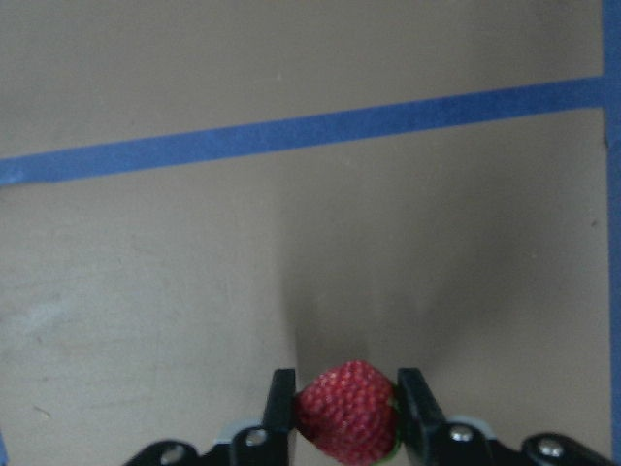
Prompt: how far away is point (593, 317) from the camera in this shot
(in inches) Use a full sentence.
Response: Seen from the camera, point (593, 317) lies at a depth of 6.7 in.

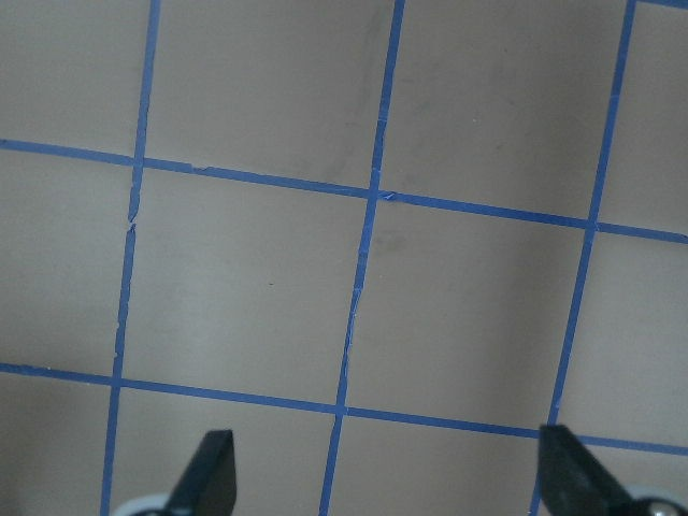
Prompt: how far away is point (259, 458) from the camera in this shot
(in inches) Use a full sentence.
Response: Seen from the camera, point (259, 458) lies at a depth of 22.0 in.

